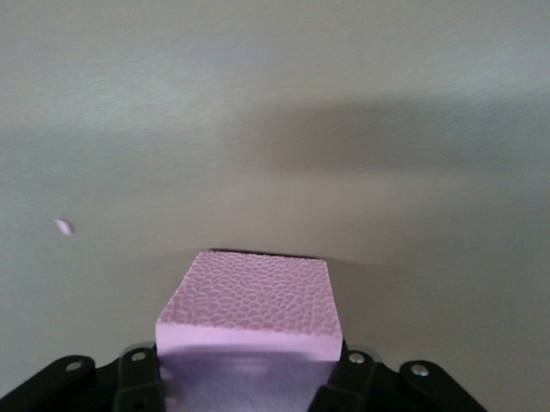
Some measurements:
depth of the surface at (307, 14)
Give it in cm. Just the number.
13.8
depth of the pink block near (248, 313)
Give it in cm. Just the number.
11.5
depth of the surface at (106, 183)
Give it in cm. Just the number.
16.1
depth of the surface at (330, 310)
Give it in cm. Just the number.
12.4
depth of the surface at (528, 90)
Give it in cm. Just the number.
14.2
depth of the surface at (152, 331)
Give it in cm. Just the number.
18.2
